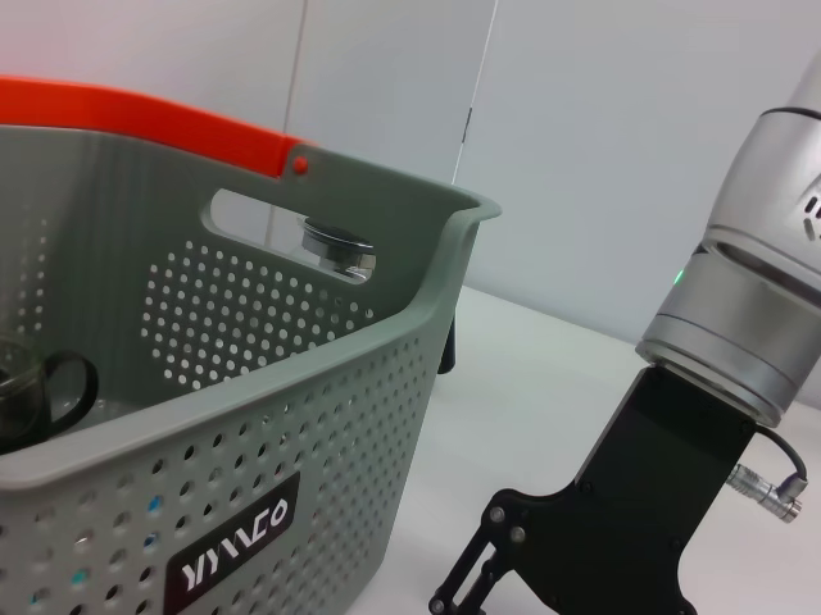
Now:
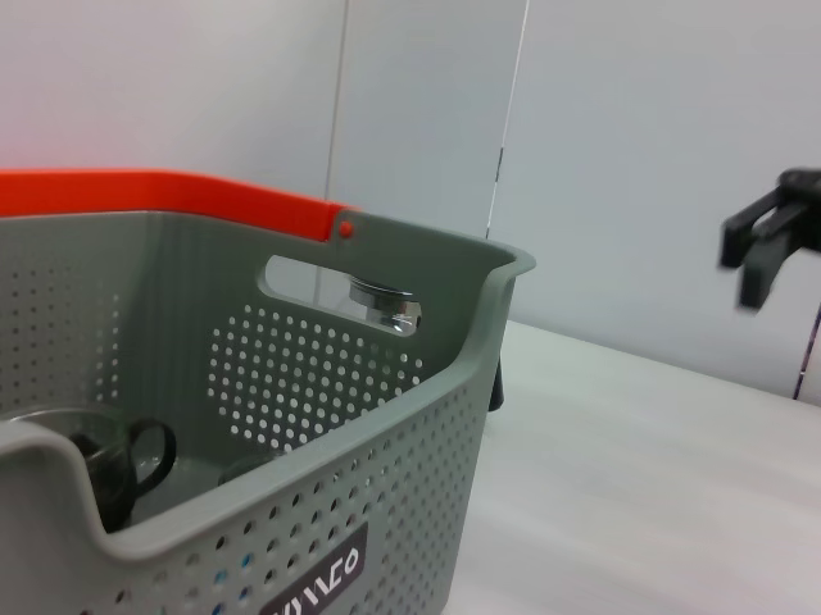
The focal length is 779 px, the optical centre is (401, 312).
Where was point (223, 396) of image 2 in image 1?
[158, 337]
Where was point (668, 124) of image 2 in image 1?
[641, 96]
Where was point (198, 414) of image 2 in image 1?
[129, 355]
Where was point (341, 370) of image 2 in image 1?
[287, 317]
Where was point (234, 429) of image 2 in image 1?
[167, 374]
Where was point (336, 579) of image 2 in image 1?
[260, 532]
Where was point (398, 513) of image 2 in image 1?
[334, 465]
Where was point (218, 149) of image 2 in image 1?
[168, 71]
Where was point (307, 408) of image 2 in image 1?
[247, 355]
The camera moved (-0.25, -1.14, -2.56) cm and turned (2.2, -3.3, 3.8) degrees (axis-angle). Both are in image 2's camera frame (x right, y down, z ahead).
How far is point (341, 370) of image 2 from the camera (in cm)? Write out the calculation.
Match in image 1: (287, 317)
Lens distortion: small
Corrected for the turn = (287, 317) rotated by (-2.2, 3.3, -3.8) degrees = (334, 353)
Shift in y = 353 − 370 = -17 px
Pixels from centre = 353 − 312 = 41 px
Depth = (focal length × move down − pixels from centre × move ahead) / shift = (779 × (-1.14) − 41 × (-2.56)) / (-17) = (-888.06 − (-104.96)) / (-17) = -783.1 / (-17) = 46.1 cm
